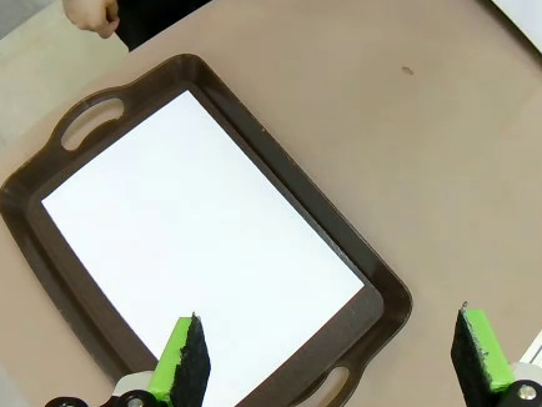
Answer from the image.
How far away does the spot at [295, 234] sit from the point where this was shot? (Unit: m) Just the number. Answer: 0.477
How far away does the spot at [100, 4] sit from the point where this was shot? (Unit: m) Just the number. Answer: 0.600
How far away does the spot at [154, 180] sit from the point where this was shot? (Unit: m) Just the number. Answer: 0.479
